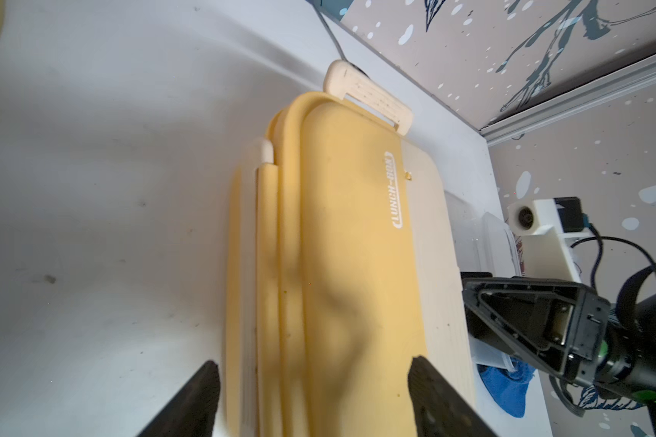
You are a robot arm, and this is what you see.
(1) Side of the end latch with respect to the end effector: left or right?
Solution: right
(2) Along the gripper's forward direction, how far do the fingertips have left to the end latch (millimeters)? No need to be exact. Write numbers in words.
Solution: one hundred twenty-one millimetres
